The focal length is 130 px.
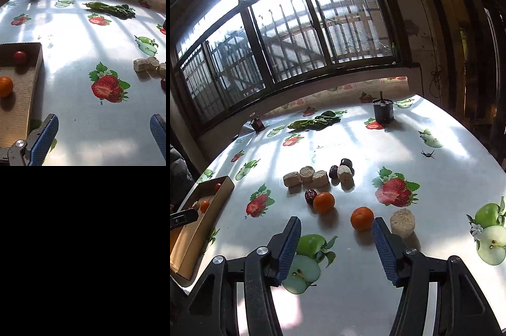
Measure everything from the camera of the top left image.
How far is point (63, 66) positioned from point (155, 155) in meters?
0.235

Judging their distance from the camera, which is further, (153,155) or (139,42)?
(139,42)

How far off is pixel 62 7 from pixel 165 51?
1.306 feet

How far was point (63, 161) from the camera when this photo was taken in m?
0.163

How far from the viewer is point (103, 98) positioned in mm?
228

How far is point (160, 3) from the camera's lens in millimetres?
547

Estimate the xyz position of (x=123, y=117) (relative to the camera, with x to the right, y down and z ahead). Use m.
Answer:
(0.065, 0.057, 0.208)

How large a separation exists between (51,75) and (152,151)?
22.3 centimetres

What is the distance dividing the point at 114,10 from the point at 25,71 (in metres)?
0.372

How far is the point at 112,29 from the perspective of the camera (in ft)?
1.189

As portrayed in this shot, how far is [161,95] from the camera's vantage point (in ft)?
0.773

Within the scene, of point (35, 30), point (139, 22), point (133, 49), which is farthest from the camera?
point (139, 22)

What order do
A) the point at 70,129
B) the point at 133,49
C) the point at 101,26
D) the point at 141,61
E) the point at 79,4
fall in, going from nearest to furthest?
the point at 70,129 < the point at 141,61 < the point at 133,49 < the point at 101,26 < the point at 79,4

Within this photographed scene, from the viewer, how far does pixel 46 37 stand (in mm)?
321

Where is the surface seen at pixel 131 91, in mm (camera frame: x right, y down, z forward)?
(90, 16, 239)

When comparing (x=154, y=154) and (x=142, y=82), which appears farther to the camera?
(x=142, y=82)

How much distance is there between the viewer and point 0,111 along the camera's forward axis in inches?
7.69

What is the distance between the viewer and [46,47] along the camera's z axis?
29.9 cm

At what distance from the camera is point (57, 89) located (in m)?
0.234

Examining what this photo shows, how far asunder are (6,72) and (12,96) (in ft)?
0.207

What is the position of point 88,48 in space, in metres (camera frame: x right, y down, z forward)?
(0.012, -0.081, 0.304)

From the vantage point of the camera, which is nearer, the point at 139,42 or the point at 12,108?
the point at 12,108

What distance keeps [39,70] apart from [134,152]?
220 millimetres
